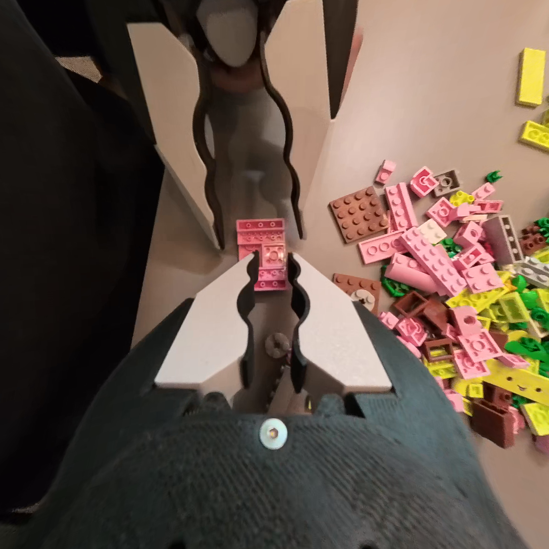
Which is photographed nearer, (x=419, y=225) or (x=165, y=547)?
(x=165, y=547)

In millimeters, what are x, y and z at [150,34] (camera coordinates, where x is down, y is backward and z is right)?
(-93, -90, -48)

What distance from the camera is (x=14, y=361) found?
0.11 meters

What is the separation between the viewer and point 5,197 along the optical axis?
0.10 metres

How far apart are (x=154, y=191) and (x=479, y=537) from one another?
20.9cm

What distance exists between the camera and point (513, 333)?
14.5 centimetres

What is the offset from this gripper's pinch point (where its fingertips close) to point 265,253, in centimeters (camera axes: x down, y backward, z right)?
(0.0, -0.2, -0.6)

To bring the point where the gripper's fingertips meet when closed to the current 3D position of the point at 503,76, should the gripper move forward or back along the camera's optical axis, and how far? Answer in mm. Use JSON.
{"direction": "forward", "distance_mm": 29}

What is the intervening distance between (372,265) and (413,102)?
0.442 feet

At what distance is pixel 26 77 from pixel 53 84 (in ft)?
0.04

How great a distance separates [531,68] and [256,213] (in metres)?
0.24

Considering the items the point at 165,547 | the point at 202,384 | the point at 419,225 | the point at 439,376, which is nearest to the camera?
the point at 165,547

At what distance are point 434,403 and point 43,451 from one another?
21.5 centimetres

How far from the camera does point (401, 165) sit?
17.2cm

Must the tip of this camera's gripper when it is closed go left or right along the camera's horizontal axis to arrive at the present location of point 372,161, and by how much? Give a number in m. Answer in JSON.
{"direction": "right", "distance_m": 0.073}

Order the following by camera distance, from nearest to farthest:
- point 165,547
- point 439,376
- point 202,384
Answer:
point 165,547
point 202,384
point 439,376

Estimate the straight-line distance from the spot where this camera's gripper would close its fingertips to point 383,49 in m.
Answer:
0.19

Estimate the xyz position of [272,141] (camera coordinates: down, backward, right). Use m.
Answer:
(-0.101, -0.174, -0.001)

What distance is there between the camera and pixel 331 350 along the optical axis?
0.07 metres

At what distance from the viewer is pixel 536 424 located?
0.455 feet

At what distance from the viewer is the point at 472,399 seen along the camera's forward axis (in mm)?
146

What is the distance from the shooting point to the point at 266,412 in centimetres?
14.6

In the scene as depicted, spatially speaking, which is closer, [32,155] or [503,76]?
[32,155]

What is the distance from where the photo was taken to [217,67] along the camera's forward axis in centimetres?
13.1

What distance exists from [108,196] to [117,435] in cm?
14.0

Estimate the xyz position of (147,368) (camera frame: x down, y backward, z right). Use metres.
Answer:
(0.027, -0.067, -0.037)

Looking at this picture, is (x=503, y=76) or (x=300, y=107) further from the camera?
(x=503, y=76)
